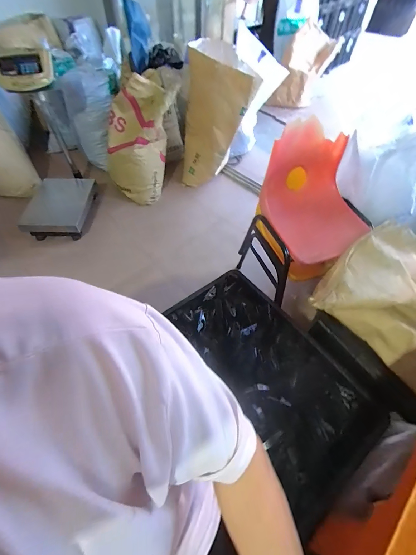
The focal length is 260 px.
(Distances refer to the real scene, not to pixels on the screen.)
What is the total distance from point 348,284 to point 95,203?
1.495 meters

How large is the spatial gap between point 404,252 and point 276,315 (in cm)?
50.3

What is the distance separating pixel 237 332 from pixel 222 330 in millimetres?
47

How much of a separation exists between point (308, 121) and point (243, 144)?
1128mm

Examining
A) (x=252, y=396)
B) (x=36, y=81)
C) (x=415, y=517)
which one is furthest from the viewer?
(x=36, y=81)

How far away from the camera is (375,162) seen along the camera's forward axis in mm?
843

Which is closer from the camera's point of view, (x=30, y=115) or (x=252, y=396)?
(x=252, y=396)

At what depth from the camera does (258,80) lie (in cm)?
129.2

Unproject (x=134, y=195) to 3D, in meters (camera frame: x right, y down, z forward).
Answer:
(-0.452, -0.502, 1.577)

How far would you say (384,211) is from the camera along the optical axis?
982mm

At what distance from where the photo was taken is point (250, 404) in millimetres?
648

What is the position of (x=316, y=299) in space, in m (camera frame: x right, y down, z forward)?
(0.312, 0.064, 0.737)

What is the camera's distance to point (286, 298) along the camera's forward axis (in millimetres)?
1205

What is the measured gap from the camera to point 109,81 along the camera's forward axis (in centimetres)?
143.0

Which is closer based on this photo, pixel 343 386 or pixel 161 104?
pixel 343 386

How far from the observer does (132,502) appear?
0.192 meters

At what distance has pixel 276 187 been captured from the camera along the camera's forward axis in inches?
35.65

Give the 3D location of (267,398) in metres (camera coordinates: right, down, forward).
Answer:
(0.153, 0.310, 0.659)

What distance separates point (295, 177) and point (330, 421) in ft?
2.609

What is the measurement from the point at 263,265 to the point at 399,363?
0.575m

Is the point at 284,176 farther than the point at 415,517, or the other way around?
the point at 284,176

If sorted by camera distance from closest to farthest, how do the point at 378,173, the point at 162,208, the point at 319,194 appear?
the point at 378,173 → the point at 319,194 → the point at 162,208

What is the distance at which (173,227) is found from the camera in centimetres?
159.6
